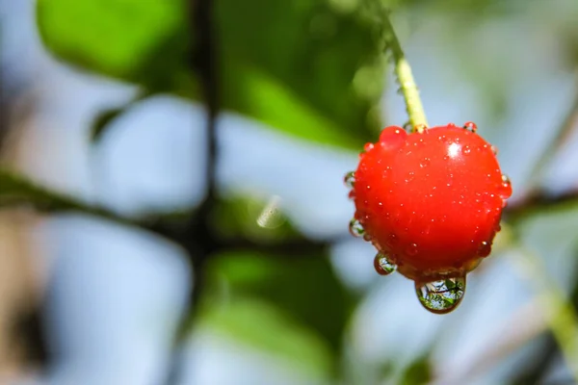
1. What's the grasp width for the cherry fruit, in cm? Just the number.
1.3
